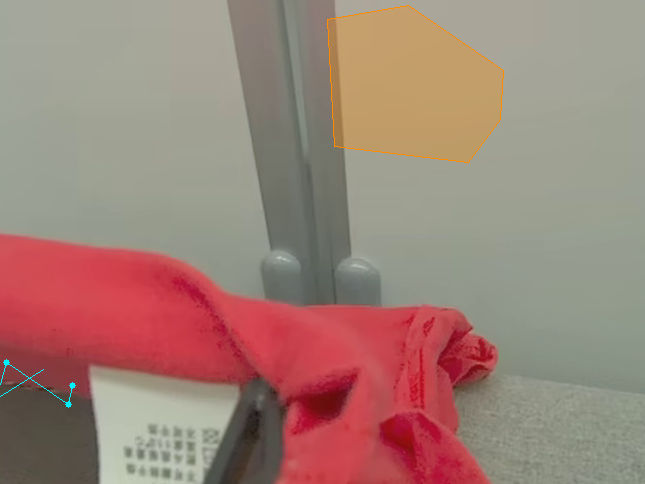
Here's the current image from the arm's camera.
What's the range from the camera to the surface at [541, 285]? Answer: 0.570 metres.
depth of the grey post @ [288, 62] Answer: 0.546 metres.
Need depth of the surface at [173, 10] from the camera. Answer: 0.551 metres.
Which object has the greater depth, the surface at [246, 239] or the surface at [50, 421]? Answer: The surface at [246, 239].
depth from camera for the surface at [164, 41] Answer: 0.566 metres.
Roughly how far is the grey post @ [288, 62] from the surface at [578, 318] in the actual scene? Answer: 0.294 metres.
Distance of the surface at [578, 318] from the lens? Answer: 0.573 metres.
